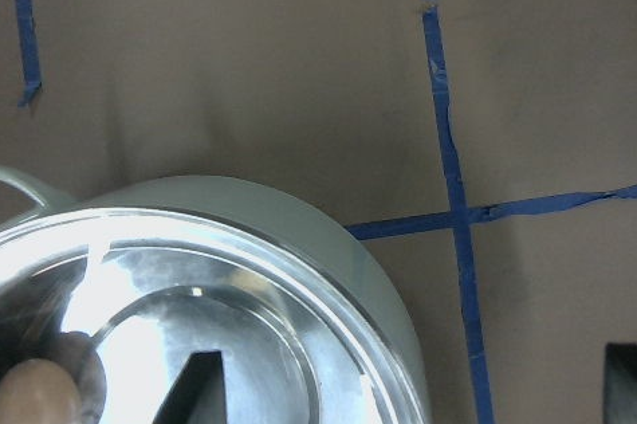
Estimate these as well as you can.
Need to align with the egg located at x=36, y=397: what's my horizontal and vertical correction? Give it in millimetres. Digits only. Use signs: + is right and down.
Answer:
(-171, 85)
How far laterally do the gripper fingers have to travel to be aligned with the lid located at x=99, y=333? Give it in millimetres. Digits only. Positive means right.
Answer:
-151
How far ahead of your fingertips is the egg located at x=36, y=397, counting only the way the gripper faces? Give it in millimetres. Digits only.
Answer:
133
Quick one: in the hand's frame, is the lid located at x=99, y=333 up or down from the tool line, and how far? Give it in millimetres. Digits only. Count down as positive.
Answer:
65
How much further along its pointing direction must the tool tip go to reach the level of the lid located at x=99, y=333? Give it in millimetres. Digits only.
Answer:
161
